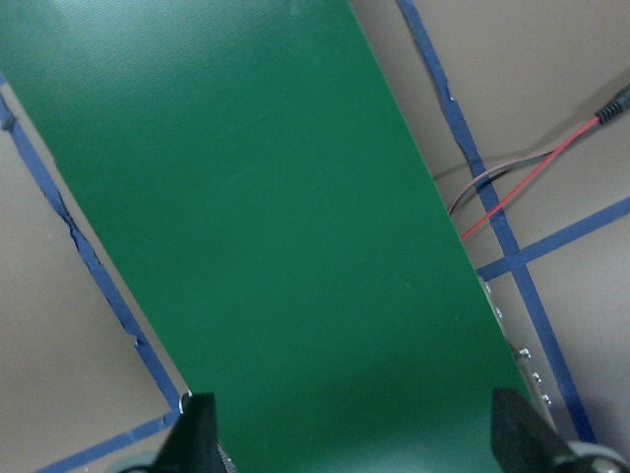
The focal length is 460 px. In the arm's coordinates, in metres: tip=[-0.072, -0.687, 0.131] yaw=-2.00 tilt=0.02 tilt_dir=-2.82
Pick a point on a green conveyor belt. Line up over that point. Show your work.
Green conveyor belt: at (228, 138)
Where the gripper would land: (339, 340)
Gap right in the image ≈ -0.048 m
Gap up in the image ≈ 0.096 m
Image right, in the arm's axes = (cos(yaw), sin(yaw)) = (cos(-2.00), sin(-2.00)) = (-0.416, -0.909)
Image up, in the arm's axes = (-sin(yaw), cos(yaw)) = (0.909, -0.416)
Move = gap right * image right + gap up * image up = -0.048 * (-0.416, -0.909) + 0.096 * (0.909, -0.416) = (0.107, 0.004) m
Target = tip + move = (-0.072, -0.687) + (0.107, 0.004) = (0.035, -0.683) m
Length of the move = sqrt(0.107^2 + 0.004^2) = 0.107 m
Lined up already (within 0.02 m)? 0.107 >= 0.02, so no
